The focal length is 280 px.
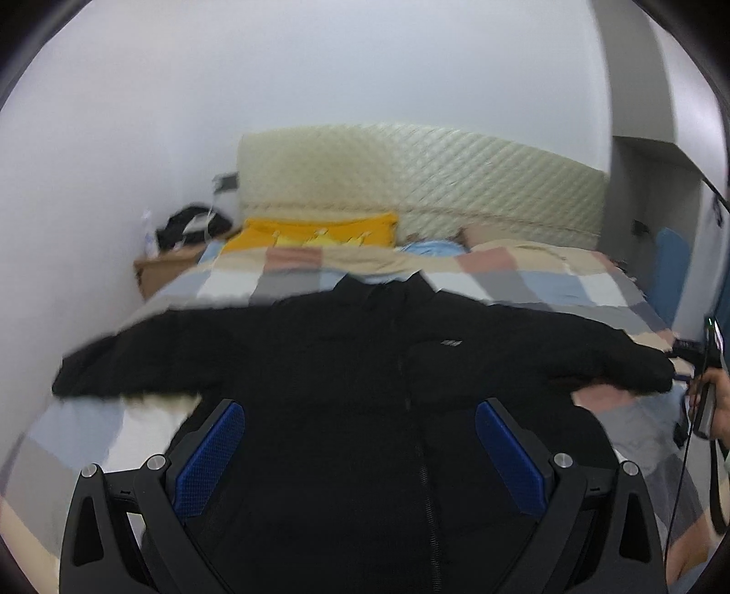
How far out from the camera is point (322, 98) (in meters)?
0.933

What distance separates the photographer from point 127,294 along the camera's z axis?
0.929 m

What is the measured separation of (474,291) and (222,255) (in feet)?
2.672

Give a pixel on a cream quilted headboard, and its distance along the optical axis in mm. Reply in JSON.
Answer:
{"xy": [434, 183], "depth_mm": 1021}

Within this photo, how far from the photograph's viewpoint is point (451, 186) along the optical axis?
101.7cm

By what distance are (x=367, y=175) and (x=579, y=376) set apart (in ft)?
3.299

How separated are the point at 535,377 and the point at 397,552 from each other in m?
0.340

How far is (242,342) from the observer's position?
17.26 inches

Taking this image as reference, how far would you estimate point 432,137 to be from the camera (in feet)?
3.070

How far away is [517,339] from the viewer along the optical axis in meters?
0.467

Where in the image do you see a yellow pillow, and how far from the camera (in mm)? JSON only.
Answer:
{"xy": [320, 233], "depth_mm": 954}

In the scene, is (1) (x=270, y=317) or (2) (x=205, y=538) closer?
(2) (x=205, y=538)

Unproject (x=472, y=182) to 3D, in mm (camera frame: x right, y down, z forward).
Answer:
(450, -565, 995)

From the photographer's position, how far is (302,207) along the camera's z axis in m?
1.105

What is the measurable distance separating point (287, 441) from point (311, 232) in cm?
81.6

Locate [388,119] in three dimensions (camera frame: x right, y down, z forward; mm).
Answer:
(106, -846, 968)

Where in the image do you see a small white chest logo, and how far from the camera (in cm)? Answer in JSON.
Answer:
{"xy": [452, 343], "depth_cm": 46.9}

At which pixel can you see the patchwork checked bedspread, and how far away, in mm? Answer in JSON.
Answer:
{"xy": [539, 283], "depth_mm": 755}

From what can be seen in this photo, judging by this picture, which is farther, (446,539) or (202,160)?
(202,160)

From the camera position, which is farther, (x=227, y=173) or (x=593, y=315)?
(x=227, y=173)

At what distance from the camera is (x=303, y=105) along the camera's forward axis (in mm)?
955
